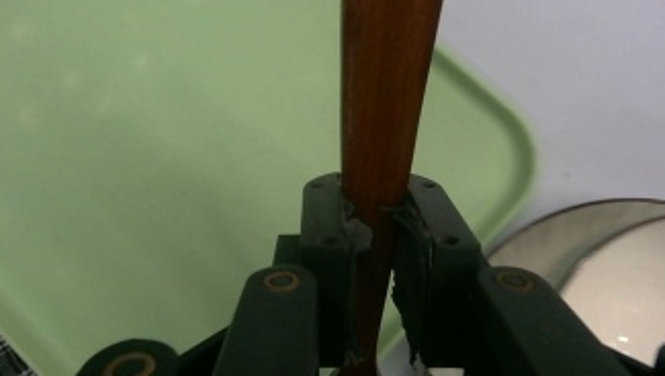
Where in the image can you see the spoon handle? It may not be in the frame, in which case answer "can't see it".
(385, 95)

Who is nearer to the camera, the surface at (236, 285) or the surface at (453, 307)?
the surface at (453, 307)

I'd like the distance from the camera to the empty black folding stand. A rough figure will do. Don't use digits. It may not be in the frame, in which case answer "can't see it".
can't see it

How far away does the surface at (447, 43) sit from the point where this was shot? A rough figure will do. Don't use digits.
two hundred thirty-four millimetres

